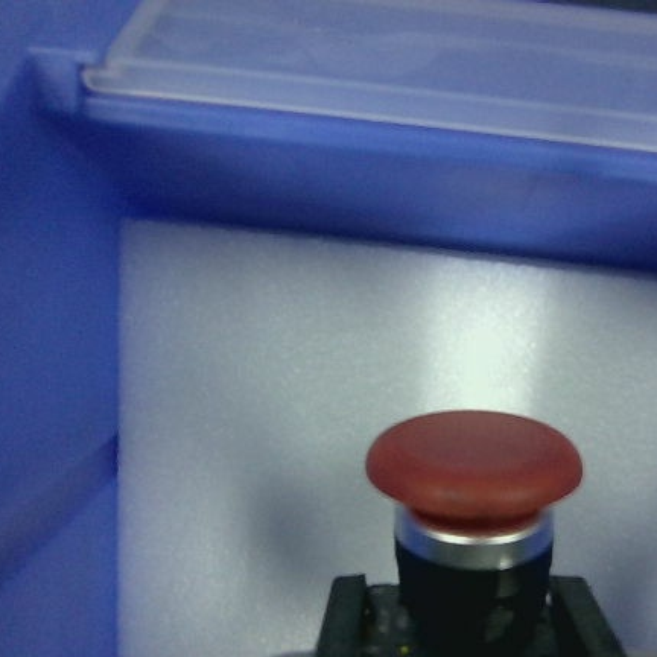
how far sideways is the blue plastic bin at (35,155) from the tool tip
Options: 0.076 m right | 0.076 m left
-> 0.076 m left
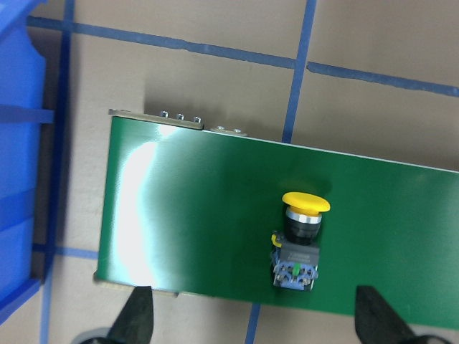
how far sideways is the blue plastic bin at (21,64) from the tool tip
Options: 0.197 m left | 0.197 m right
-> 0.197 m left
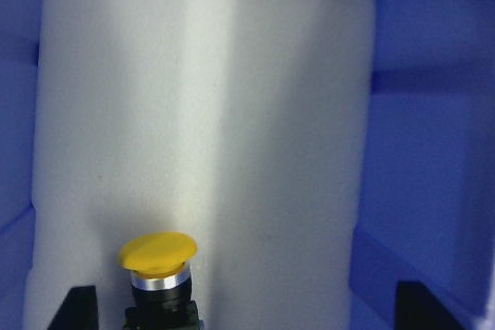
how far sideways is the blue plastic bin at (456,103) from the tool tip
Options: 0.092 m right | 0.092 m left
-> 0.092 m right
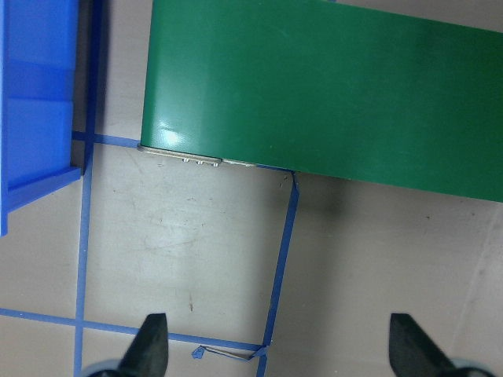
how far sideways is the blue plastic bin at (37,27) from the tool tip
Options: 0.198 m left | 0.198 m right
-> 0.198 m left
